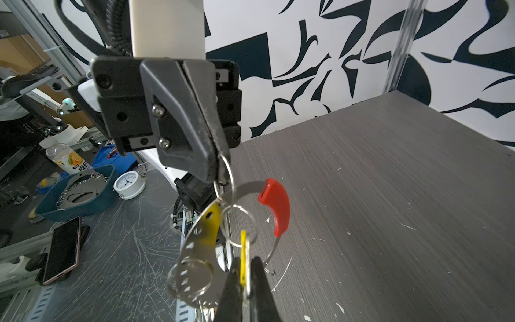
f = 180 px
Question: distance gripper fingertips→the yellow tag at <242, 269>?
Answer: about 1.0 centimetres

